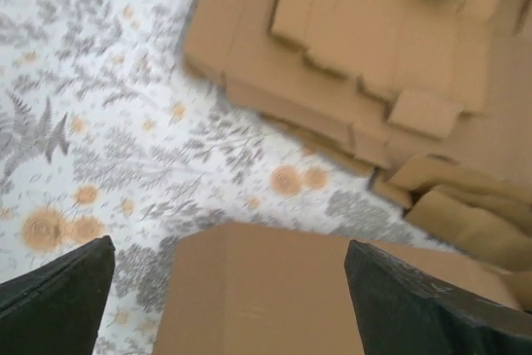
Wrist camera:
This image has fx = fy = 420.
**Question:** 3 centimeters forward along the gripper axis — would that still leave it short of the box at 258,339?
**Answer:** yes

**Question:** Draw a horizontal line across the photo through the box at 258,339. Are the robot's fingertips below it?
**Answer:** no

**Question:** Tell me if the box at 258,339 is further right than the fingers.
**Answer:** yes

